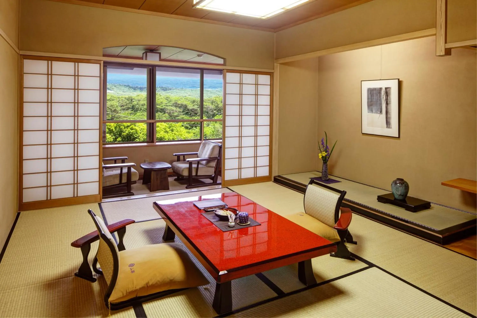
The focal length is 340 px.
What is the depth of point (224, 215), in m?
3.02
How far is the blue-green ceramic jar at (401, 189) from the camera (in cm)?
422.3
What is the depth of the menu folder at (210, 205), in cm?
337.5
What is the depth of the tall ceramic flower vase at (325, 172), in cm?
571.5
